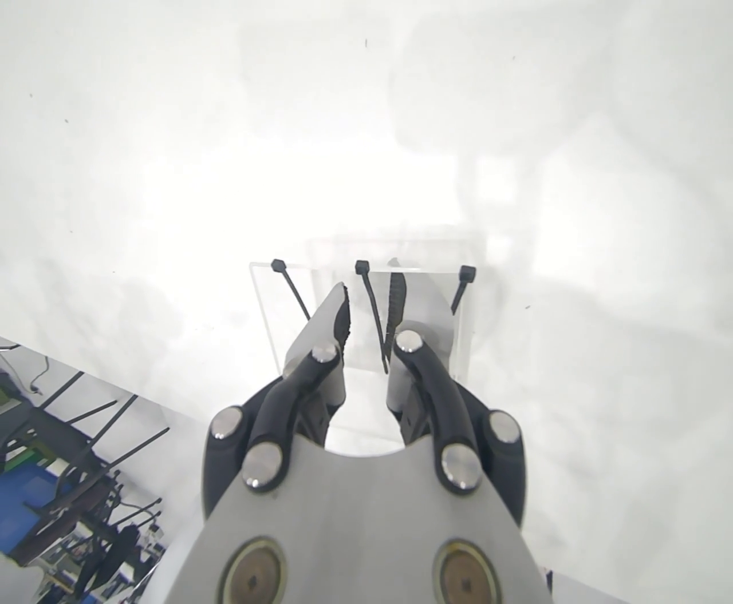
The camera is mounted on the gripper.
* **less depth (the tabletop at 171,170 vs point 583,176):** point 583,176
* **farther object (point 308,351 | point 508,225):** point 508,225
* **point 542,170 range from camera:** 4 in
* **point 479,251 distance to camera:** 5 in
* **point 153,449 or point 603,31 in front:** point 603,31
